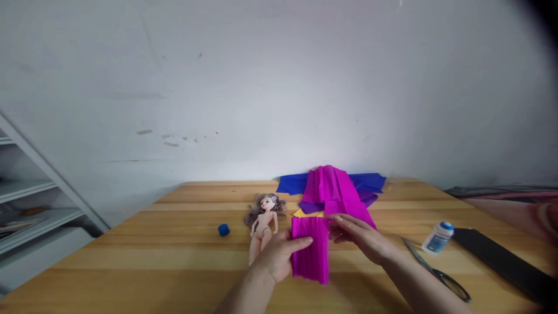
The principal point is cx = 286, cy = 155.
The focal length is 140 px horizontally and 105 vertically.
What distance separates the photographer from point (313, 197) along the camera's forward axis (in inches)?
21.06

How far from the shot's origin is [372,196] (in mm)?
538

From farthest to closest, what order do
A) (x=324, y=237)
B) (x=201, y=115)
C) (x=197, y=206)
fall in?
(x=201, y=115) → (x=197, y=206) → (x=324, y=237)

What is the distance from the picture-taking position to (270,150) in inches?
26.10

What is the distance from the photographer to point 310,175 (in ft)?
2.233

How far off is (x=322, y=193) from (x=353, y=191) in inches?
5.14

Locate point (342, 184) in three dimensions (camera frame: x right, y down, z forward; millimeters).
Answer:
(234, 160, 574)

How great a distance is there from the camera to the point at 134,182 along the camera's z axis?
2.573 ft

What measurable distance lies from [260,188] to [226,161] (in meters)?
0.253

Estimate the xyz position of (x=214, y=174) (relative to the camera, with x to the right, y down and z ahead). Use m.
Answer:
(-0.383, 0.132, 0.730)

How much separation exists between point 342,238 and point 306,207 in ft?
0.639

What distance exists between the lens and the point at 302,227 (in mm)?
289

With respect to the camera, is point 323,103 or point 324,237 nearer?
point 324,237

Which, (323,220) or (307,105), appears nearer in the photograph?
(323,220)

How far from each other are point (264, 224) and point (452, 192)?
80.4cm

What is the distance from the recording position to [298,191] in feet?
2.007

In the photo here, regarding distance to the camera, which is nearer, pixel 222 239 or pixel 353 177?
pixel 222 239

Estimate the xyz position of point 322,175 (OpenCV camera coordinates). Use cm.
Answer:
(16.6, 11.8, 63.4)

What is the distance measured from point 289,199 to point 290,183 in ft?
0.442

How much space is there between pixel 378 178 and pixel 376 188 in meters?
0.062

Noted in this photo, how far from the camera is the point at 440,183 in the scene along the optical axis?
88.6 centimetres

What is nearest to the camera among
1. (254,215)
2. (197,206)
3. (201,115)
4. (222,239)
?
(222,239)

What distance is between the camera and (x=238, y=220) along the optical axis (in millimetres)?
454
